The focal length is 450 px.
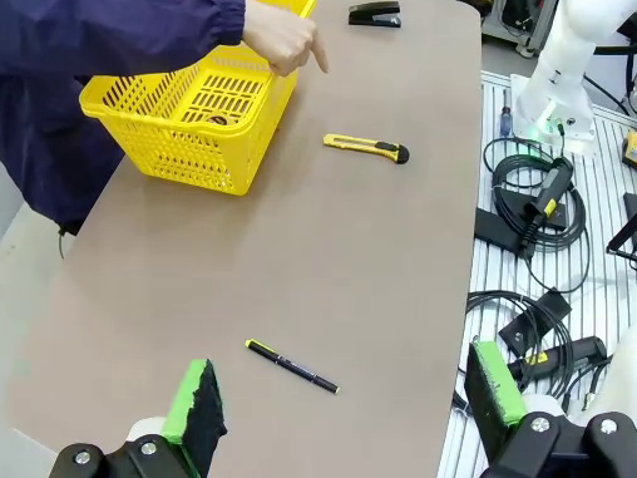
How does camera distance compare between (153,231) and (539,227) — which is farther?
(539,227)

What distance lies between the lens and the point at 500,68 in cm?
220.4

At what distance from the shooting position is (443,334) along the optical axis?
1.936 ft

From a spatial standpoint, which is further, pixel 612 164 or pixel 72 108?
pixel 612 164

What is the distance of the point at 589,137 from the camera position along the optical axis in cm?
94.4

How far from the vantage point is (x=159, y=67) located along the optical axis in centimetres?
47.1

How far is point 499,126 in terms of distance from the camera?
98.9 cm

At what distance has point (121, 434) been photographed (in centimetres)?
51.1

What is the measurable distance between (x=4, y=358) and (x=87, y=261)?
1209 mm

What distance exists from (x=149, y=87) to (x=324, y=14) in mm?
486

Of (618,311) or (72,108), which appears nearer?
(72,108)

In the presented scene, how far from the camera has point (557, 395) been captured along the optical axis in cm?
64.2

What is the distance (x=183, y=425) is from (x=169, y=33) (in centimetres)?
45.9

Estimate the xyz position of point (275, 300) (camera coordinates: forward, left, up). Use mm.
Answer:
(612, 59, -84)

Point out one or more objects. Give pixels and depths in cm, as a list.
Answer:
- black stapler (375, 13): 91.3 cm
- yellow-black utility knife (365, 146): 74.2 cm
- yellow basket (202, 87): 81.4 cm
- thin black pen (290, 366): 55.9 cm

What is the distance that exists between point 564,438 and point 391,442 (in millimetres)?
476

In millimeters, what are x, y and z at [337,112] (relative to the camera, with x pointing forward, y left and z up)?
(792, -35, 227)

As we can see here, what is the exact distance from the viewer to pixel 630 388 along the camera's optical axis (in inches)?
12.95
